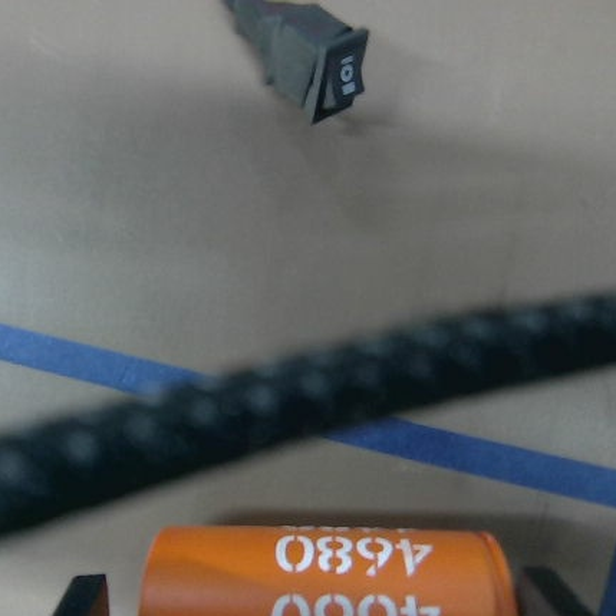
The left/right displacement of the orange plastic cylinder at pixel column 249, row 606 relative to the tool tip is 1.4 centimeters to the left.
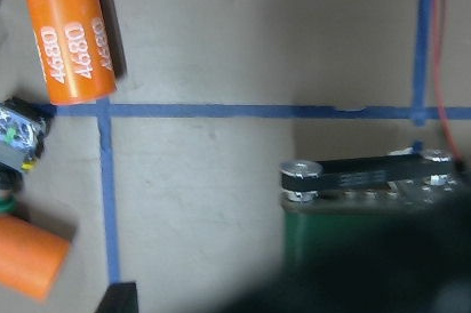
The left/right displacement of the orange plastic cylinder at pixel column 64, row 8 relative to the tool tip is 13.9 centimeters to the left.
